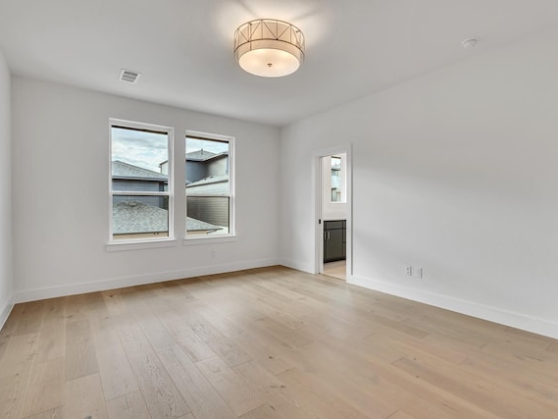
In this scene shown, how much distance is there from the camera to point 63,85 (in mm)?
3933

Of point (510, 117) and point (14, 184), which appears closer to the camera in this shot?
point (510, 117)

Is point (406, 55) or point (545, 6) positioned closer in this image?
point (545, 6)

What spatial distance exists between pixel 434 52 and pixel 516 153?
1.29 m

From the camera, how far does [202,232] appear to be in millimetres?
5211

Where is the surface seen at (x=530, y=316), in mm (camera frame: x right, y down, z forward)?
(2357, 1003, 2733)

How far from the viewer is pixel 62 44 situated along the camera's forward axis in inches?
116

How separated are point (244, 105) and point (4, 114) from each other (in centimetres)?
284

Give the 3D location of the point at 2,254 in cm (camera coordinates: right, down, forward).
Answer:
(-287, 47, 316)

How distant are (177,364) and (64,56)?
3.28 meters

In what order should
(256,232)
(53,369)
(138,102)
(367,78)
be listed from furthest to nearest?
(256,232), (138,102), (367,78), (53,369)

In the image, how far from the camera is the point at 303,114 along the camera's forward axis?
5.08 meters

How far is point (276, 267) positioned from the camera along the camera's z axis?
5.71 meters

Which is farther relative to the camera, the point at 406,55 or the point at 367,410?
the point at 406,55

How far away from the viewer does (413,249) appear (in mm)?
3672

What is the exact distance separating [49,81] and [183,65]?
6.27 feet

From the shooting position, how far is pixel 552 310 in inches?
103

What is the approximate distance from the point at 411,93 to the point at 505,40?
1046 mm

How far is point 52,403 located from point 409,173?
393 centimetres

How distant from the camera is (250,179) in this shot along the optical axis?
5640 millimetres

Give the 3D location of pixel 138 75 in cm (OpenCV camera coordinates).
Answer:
(-166, -160, 358)

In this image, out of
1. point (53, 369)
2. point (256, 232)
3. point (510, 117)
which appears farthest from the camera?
point (256, 232)

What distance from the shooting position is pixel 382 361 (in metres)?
2.27
